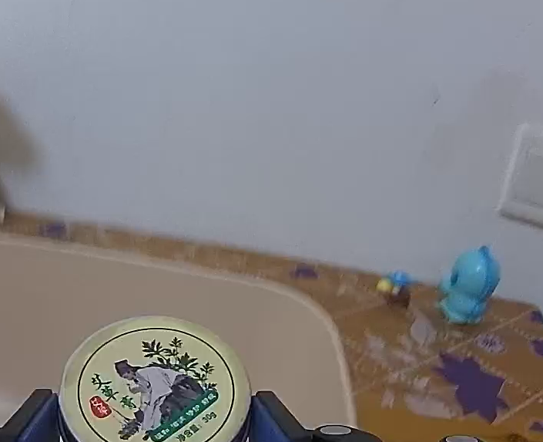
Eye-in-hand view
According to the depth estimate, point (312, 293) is 509 mm from the camera.
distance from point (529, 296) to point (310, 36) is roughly 340 mm
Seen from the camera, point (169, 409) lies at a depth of 126 mm.
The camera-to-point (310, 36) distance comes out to 481 mm.
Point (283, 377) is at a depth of 280 mm.
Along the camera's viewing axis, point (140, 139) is 528 mm out.
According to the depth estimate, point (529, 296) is 560 mm from the camera.
